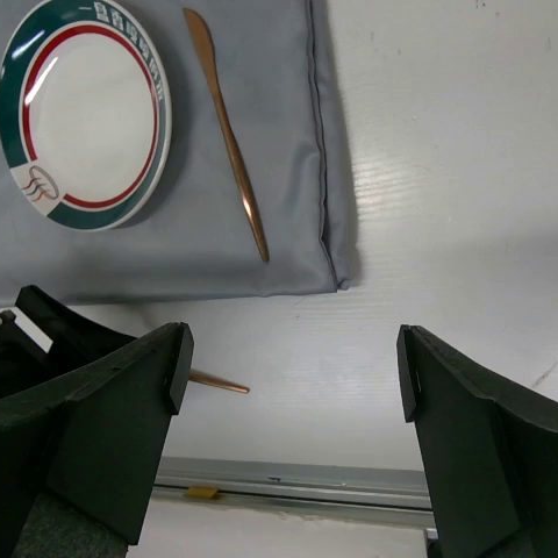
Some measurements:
how far is the cloth located at (187, 247) away from the gripper tips
A) 10.7 inches B) 6.7 inches
Answer: A
Based on this wrist cam shot, is the plate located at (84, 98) left of where the TCP is now?
A) No B) Yes
Answer: B
would 8 inches of forward travel leave the gripper short of the plate
A) No B) Yes
Answer: B
